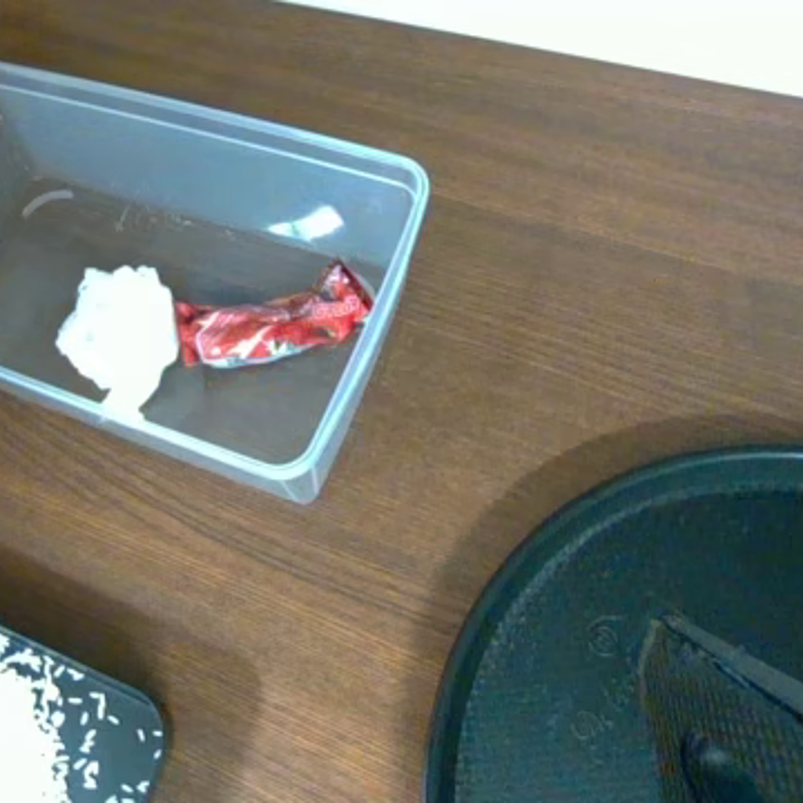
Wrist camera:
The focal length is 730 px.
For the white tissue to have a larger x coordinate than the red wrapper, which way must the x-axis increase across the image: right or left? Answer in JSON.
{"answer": "left"}
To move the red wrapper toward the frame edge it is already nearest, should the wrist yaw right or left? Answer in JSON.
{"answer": "right"}
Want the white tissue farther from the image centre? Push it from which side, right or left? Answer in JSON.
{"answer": "right"}
